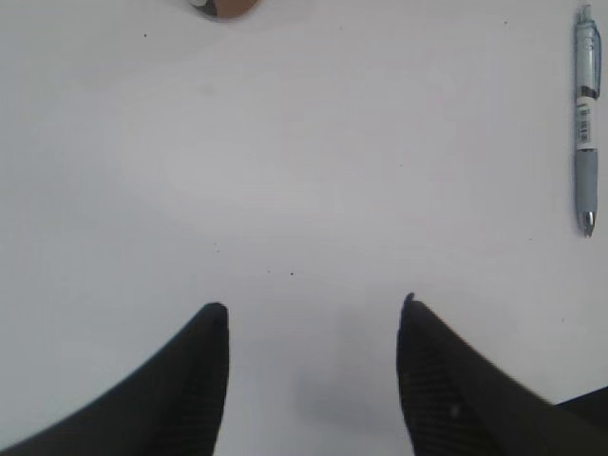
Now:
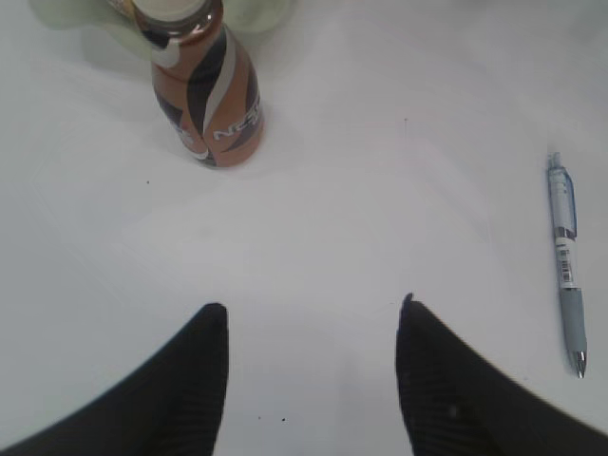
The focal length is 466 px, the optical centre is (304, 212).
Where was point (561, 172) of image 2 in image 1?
[591, 26]
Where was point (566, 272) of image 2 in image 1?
[584, 132]
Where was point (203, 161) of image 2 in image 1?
[201, 8]
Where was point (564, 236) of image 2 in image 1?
[587, 95]
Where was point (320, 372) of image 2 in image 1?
[326, 232]
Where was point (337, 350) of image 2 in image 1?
[344, 210]
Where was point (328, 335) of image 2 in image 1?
[334, 197]
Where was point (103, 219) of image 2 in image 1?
[97, 75]
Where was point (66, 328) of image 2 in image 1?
[69, 186]
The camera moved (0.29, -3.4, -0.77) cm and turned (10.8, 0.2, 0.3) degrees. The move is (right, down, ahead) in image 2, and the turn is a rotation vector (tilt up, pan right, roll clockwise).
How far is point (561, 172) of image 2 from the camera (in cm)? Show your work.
In image 1: (591, 26)
Lens distortion: small
Corrected for the turn = (591, 26) rotated by (-10.8, -0.2, -0.3) degrees = (573, 121)
Shift in y = 121 − 172 = -51 px
Pixels from centre = 121 − 212 = -91 px
Depth = (focal length × move down − pixels from centre × move ahead) / shift = (466 × (-3.4) − (-91) × (-0.77)) / (-51) = (-1584.4 − 70.07) / (-51) = -1654.47 / (-51) = 32.4 cm
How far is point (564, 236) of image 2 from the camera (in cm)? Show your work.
In image 1: (587, 95)
Lens distortion: small
Corrected for the turn = (587, 95) rotated by (-10.8, -0.2, -0.3) degrees = (576, 184)
Shift in y = 184 − 236 = -52 px
Pixels from centre = 184 − 212 = -28 px
Depth = (focal length × move down − pixels from centre × move ahead) / shift = (466 × (-3.4) − (-28) × (-0.77)) / (-52) = (-1584.4 − 21.56) / (-52) = -1605.96 / (-52) = 30.9 cm
